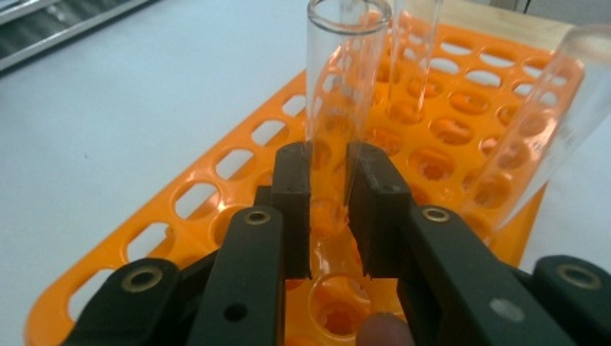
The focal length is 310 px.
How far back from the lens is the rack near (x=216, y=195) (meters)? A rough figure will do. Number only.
0.13

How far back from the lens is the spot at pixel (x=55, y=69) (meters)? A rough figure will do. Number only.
0.27

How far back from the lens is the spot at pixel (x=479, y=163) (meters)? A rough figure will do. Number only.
0.13

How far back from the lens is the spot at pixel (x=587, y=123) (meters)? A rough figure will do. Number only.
0.07

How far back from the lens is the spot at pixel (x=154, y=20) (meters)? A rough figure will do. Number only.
0.32

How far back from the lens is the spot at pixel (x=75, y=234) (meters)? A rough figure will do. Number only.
0.17

